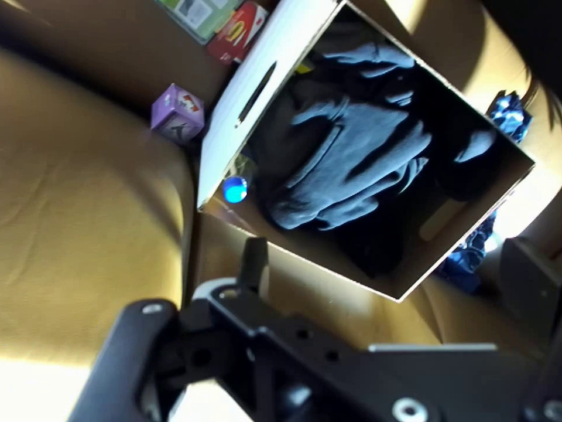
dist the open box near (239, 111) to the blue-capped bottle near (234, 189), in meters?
Around 0.110 meters.
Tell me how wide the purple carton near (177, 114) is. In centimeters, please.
Somewhere near 8.9 centimeters.
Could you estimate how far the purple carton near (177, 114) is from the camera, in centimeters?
Depth: 68.6 centimeters.
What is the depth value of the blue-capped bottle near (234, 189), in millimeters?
That's 597 millimeters.
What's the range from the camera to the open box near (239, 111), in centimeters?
That's 60.0 centimeters.
